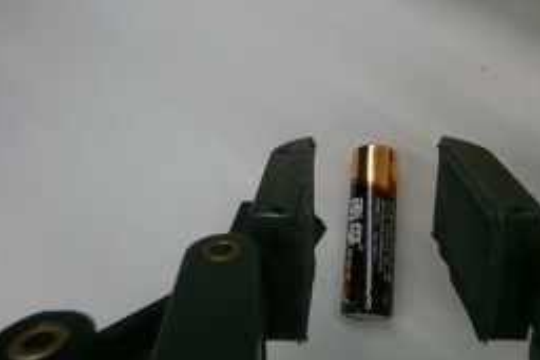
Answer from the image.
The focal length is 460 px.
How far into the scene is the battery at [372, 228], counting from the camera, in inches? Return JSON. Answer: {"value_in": 5}
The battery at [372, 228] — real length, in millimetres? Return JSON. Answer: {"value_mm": 49}
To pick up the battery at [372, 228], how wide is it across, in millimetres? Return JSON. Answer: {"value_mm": 14}
